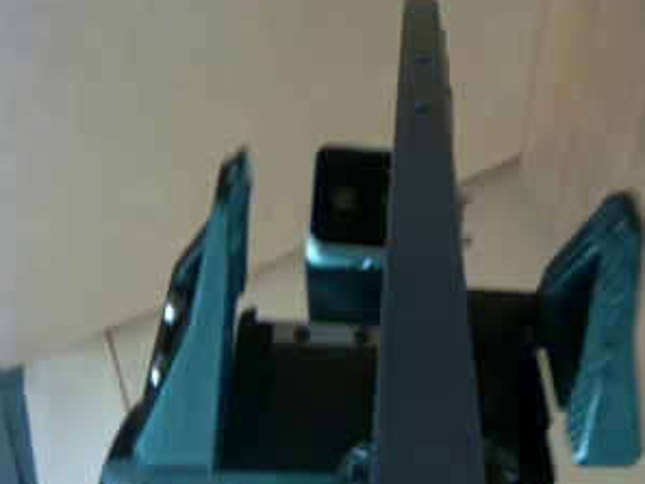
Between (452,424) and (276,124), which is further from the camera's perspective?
(276,124)

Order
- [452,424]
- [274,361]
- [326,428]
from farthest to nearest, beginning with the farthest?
[274,361]
[326,428]
[452,424]

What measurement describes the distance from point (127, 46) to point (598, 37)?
0.38 meters

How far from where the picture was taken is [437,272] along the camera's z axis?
8.8 cm

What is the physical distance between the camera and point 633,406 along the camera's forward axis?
7.28 inches

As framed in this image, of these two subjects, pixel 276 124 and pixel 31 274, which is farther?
pixel 31 274

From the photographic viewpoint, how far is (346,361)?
23.3cm

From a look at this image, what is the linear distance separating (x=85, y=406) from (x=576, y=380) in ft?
3.16

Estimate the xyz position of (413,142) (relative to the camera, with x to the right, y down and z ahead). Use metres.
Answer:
(0.015, -0.016, 0.113)

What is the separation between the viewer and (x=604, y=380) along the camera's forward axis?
18.2cm

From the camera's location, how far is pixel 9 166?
0.62 meters

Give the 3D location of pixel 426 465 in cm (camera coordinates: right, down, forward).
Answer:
(1.0, 2.1, 6.7)

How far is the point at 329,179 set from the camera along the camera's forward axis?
269 millimetres

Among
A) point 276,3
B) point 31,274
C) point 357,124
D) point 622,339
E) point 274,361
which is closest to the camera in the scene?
point 622,339

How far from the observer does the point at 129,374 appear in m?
1.05

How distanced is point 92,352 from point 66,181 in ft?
1.53

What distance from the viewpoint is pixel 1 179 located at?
637mm

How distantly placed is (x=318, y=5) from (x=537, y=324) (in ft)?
1.35

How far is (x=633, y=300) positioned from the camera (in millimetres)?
172

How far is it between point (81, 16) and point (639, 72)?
0.42 m

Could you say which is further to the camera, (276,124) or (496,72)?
(496,72)

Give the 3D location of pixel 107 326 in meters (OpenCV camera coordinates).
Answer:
(-0.273, 0.110, 0.979)
